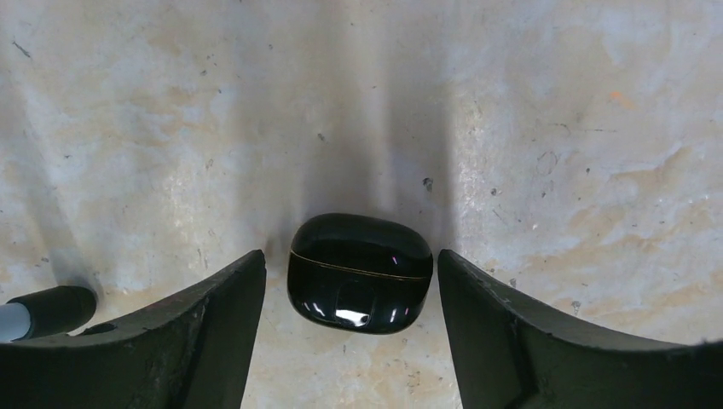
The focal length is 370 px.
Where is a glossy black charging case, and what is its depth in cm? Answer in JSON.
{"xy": [360, 260], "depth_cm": 12.9}
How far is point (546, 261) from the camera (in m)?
0.151
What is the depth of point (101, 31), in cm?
13.1
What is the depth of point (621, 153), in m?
0.137
